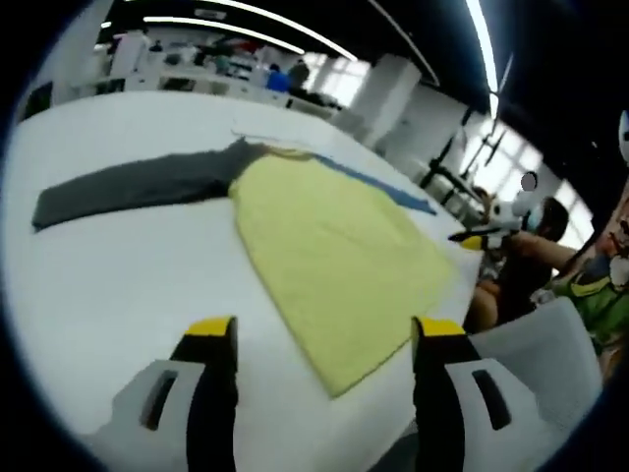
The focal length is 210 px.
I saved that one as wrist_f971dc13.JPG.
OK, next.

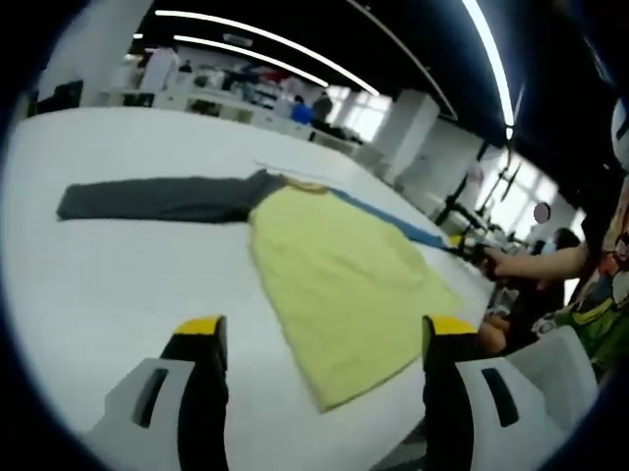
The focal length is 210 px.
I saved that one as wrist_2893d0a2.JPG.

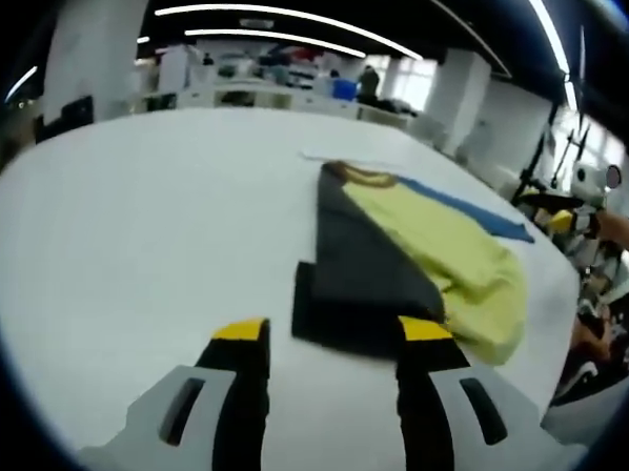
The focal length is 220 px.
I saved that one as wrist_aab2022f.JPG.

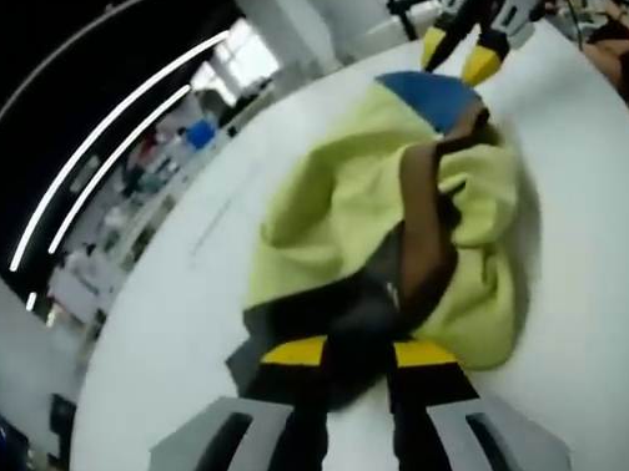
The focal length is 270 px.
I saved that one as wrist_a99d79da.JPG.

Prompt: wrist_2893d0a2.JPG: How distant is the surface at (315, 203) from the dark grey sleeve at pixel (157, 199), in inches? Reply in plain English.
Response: About 11.5in.

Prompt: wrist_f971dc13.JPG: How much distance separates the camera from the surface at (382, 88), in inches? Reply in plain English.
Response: Roughly 136.7in from the viewpoint.

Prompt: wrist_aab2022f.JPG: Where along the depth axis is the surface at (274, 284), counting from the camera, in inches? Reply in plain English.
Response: Around 7.5in.

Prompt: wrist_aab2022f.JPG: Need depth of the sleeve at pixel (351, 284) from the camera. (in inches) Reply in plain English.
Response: Estimated at 6.7in.

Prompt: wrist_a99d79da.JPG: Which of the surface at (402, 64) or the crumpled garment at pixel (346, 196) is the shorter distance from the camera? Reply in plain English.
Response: The crumpled garment at pixel (346, 196) is the nearer one.

